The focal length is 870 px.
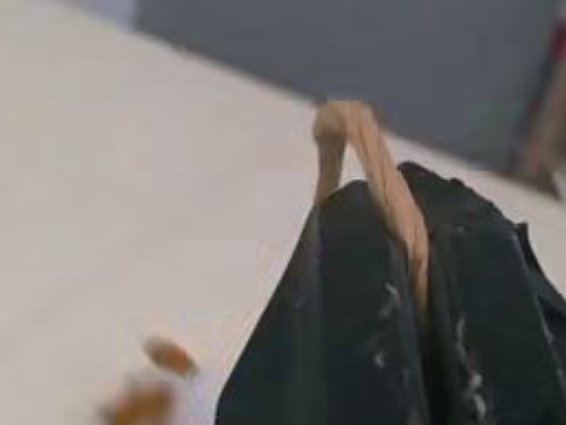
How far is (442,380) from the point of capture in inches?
2.56

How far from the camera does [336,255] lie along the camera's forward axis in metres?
0.074

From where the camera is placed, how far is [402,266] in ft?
0.238

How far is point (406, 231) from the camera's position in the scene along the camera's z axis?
7.6 cm

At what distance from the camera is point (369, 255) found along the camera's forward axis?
0.073 meters

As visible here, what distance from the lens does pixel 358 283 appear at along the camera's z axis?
0.231 ft

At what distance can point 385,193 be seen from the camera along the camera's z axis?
8.0cm

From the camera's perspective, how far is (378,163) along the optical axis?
8.3 cm

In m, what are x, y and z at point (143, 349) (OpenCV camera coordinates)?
(-0.064, 0.063, 0.412)

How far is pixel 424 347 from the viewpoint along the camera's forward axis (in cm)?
6.9
